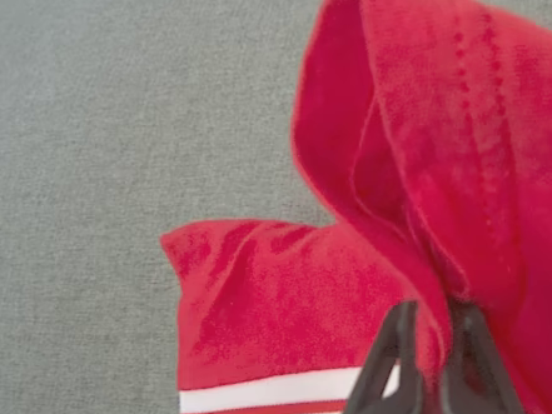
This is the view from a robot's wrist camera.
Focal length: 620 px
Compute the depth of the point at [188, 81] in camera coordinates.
approx. 30.0 cm

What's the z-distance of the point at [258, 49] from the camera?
approx. 28.5 cm

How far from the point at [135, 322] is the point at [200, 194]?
approx. 5.5 cm

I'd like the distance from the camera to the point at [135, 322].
approx. 25.5 cm

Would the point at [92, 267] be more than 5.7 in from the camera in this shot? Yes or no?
yes

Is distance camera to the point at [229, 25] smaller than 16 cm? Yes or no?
no

